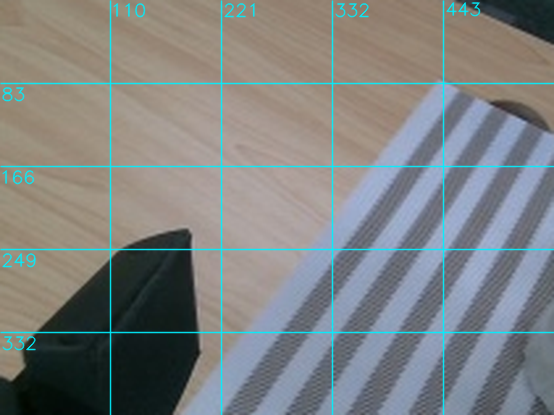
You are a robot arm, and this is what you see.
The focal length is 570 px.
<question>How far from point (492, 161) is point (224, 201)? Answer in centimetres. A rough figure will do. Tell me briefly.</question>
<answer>Straight line: 15 cm.</answer>
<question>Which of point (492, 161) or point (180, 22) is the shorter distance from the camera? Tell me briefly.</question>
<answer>Looks like point (492, 161).</answer>
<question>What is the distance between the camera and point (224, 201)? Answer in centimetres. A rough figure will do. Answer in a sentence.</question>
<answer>That's 31 cm.</answer>
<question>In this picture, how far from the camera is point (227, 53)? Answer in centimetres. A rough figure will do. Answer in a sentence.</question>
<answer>The depth is 36 cm.</answer>
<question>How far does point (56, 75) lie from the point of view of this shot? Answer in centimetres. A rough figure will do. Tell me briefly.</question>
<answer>Close to 36 cm.</answer>
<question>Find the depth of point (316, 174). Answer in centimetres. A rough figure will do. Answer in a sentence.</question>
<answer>That's 31 cm.</answer>
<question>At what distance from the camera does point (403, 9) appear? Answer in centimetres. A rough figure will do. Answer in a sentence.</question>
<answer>It's roughly 38 cm from the lens.</answer>
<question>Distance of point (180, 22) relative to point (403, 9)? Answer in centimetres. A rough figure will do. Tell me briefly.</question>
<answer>Straight line: 15 cm.</answer>
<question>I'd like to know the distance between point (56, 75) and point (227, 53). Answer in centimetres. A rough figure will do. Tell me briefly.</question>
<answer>About 10 cm apart.</answer>
